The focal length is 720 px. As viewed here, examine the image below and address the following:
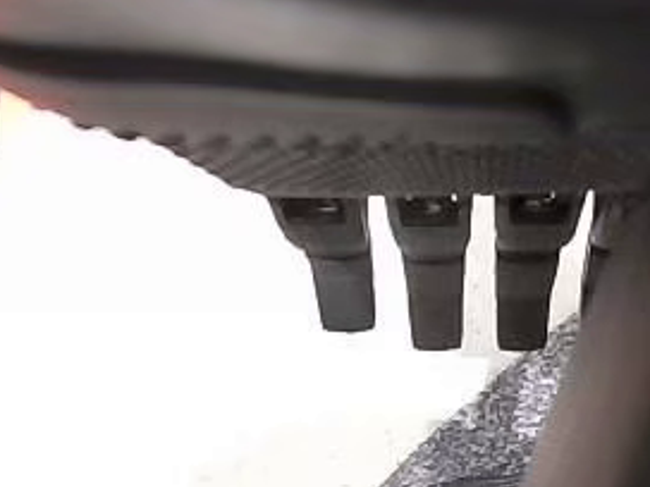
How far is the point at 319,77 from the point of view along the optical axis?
63 millimetres

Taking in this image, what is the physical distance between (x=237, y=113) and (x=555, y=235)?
83 millimetres

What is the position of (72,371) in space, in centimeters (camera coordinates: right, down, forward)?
(-18.9, 10.0, 58.6)

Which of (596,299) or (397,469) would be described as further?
(397,469)

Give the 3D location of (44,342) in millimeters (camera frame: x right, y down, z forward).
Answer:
(-211, 80, 598)

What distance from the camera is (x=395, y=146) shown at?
79 mm

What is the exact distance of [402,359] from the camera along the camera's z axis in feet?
1.708

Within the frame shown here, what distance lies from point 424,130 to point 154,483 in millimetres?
529

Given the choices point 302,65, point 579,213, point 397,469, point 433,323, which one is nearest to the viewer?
point 302,65

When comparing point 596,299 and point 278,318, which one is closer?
point 596,299

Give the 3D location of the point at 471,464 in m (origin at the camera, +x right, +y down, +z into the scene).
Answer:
(0.102, 0.156, 0.489)

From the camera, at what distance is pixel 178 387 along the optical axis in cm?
56.0

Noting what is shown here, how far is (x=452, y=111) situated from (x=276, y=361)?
1.622 ft

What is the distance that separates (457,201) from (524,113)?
0.080 metres

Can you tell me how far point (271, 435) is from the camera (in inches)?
20.89

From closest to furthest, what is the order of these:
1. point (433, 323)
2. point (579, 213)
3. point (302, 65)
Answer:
point (302, 65), point (579, 213), point (433, 323)

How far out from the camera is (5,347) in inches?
23.80

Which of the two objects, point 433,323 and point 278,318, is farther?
point 278,318

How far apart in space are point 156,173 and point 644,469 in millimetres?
570

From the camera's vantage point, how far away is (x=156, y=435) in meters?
0.554

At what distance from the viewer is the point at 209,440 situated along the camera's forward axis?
54.2 centimetres

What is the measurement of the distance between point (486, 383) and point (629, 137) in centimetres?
46.2

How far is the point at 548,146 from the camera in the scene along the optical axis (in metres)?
0.068
